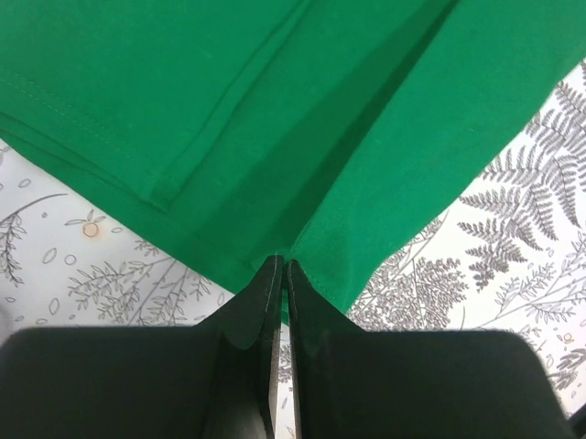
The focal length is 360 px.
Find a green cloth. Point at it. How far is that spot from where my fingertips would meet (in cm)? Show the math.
Where the fingertips would meet: pixel (282, 266), depth: about 14.9 cm
Green cloth: pixel (304, 130), depth: about 20.4 cm
Forward = object depth - fingertip depth = 20.4 - 14.9 = 5.5 cm
Right of the fingertips: about 1.2 cm
Down from the fingertips: about -7.1 cm
Straight-line distance = sqrt(forward^2 + right^2 + down^2) = sqrt(5.5^2 + 1.2^2 + (-7.1)^2) = 9.1 cm
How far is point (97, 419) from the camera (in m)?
0.03
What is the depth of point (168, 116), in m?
0.19
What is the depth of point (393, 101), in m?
0.20
